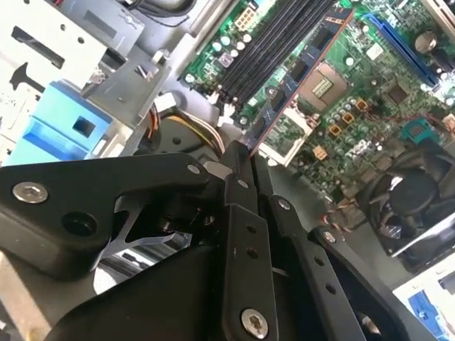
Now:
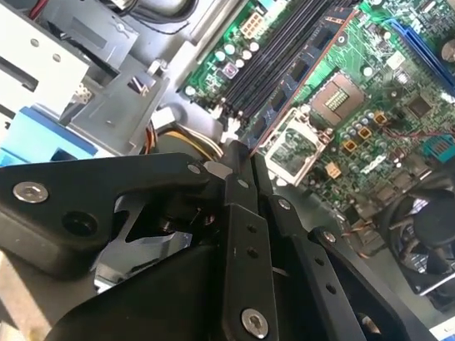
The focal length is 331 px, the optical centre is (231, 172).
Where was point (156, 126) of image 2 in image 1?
[159, 110]
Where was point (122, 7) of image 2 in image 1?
[130, 2]
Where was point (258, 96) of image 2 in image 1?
[251, 84]
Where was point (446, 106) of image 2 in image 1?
[421, 94]
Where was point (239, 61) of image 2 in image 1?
[234, 51]
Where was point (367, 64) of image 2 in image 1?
[349, 55]
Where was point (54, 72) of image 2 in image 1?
[78, 52]
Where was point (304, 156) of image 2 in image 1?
[293, 139]
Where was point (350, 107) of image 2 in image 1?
[334, 94]
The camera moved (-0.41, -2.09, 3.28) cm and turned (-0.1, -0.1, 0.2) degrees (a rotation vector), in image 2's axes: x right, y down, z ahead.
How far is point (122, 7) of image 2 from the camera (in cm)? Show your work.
In image 1: (130, 2)
Lens distortion: small
With the camera's turn undone = (130, 2) rotated by (0.1, 0.1, -0.2) degrees = (130, 2)
Parallax in x = 130 − 122 = 8 px, too small to triangulate
Estimated depth ≈ 25.6 cm
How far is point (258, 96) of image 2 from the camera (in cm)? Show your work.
In image 1: (251, 84)
Lens distortion: small
With the camera's turn undone = (251, 84) rotated by (0.1, 0.1, -0.2) degrees = (251, 83)
Parallax in y = 83 − 96 = -13 px
Pixels from centre = 83 − 172 = -89 px
Depth = (focal length × move down − pixels from centre × move ahead) / parallax = (331 × (-2.09) − (-89) × 3.28) / (-13) = (-691.79 − (-291.92)) / (-13) = -399.87 / (-13) = 30.8 cm
